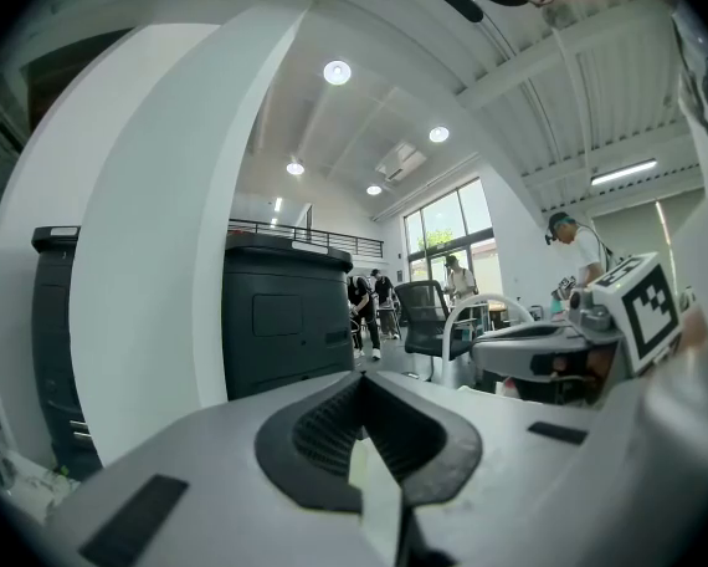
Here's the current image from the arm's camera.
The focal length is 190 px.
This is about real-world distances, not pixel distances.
- how far is it the spot at pixel x=354, y=149 to the spot at pixel x=427, y=175
- 2.40 m
- What's the extra depth of the spot at pixel x=367, y=204 beyond the spot at pixel x=475, y=224?
- 2.39 m
- How much more depth does the spot at pixel x=427, y=175 have than the spot at pixel x=297, y=134?
- 0.88 m
- Say the depth of the spot at pixel x=354, y=149.
- 4.75 m
- Find the depth of the spot at pixel x=422, y=188.
- 5.40 m
